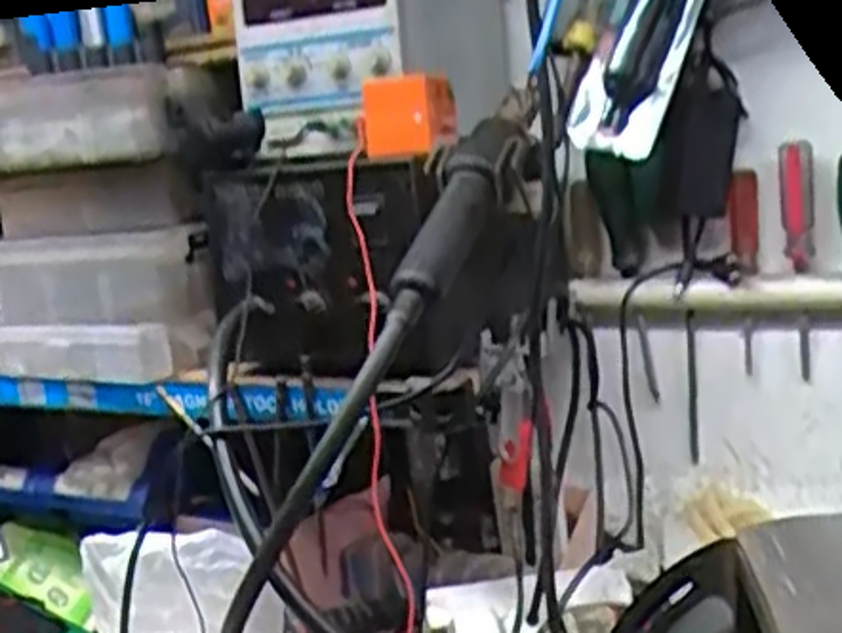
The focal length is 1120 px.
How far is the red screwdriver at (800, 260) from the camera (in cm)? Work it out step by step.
Edge pixels: (797, 140), (802, 378)
Actual size parallel to the image plane ≈ 17.0 cm
Apparent size = √((802 − 797)² + (378 − 140)²) = 238 px
Distance = focal length × actual size / apparent size = 1120 × 17.0 / 238 = 80.0 cm
